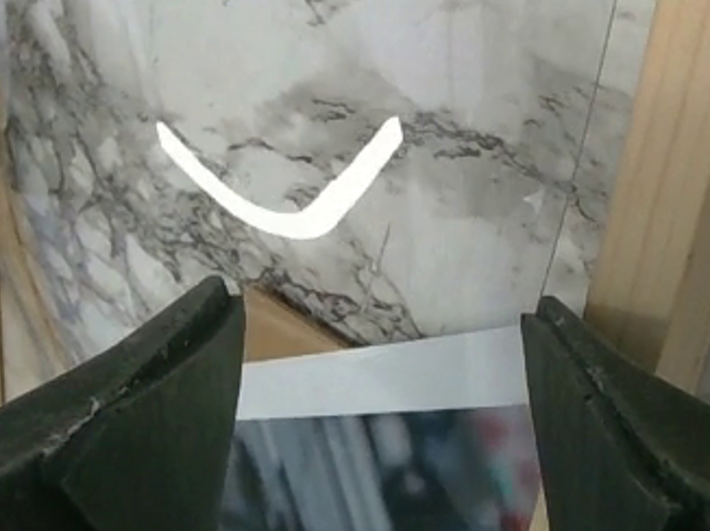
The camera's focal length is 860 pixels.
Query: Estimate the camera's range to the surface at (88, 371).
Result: Depth: 11.0 cm.
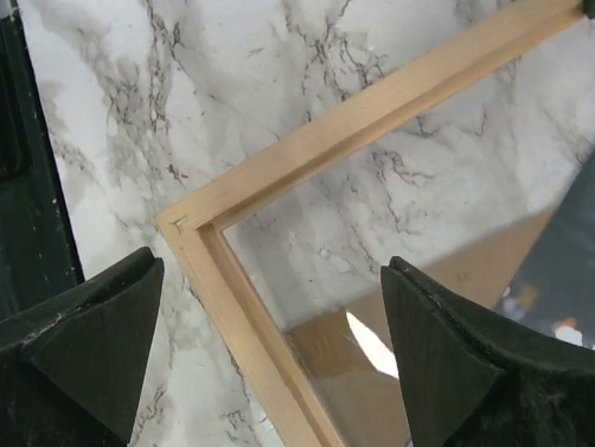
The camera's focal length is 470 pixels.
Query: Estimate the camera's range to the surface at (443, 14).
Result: Depth: 26.4 cm.
